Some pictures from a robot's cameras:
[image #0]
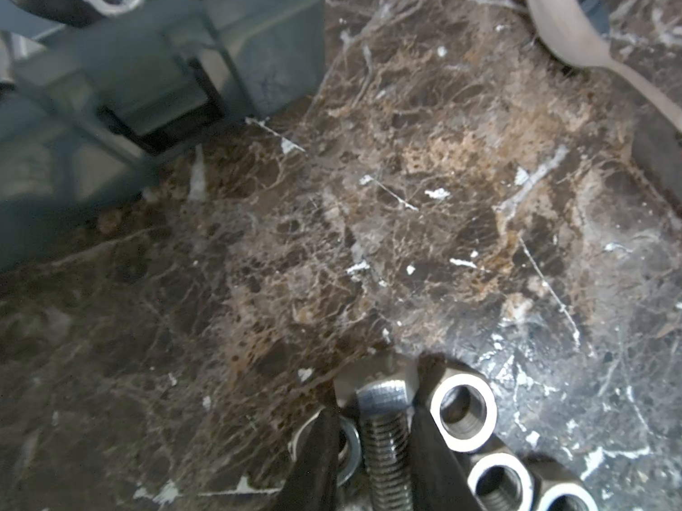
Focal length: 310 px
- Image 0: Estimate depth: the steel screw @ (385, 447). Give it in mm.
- 89 millimetres.
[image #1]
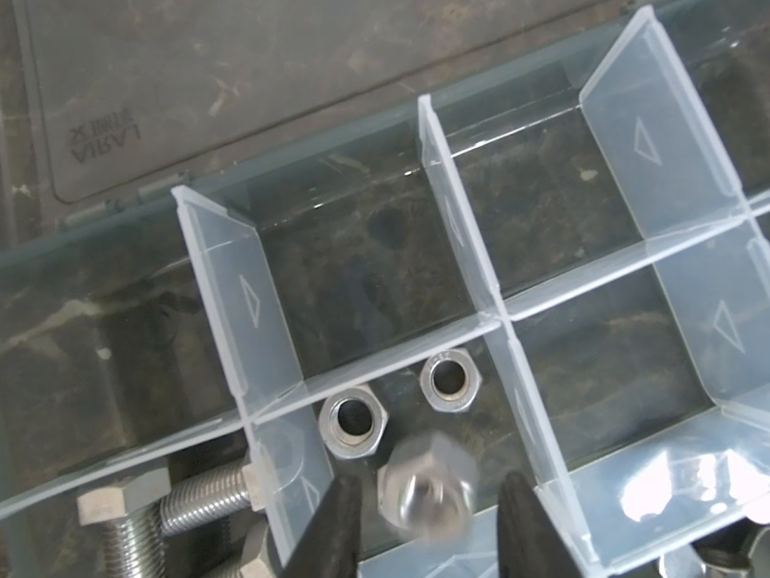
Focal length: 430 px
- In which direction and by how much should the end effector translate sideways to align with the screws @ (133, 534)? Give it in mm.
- Left: 94 millimetres.
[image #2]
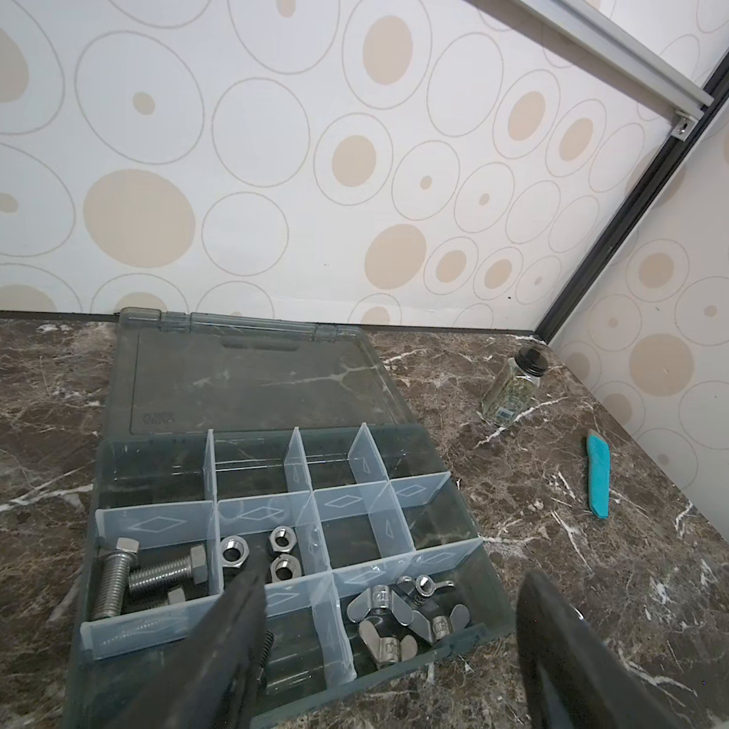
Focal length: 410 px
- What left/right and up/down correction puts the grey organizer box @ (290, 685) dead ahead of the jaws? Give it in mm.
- Left: 66 millimetres / down: 227 millimetres.
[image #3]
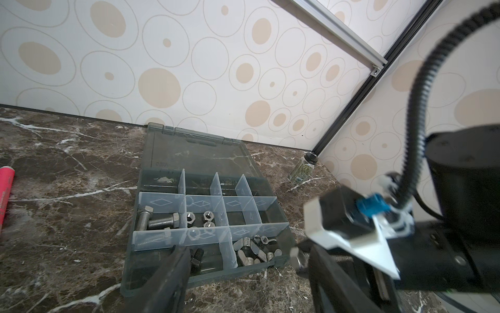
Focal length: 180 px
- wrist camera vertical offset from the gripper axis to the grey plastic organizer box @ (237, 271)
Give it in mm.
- Down: 188 millimetres.
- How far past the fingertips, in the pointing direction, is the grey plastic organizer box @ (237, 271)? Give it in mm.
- 110 millimetres.
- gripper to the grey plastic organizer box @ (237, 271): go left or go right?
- Left.
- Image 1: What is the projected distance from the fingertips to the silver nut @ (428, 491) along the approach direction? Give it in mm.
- 35 millimetres.
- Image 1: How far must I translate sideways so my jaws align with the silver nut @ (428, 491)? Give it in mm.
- Right: 1 millimetre.
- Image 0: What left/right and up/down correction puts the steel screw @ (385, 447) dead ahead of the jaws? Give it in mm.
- Right: 4 millimetres / down: 0 millimetres.
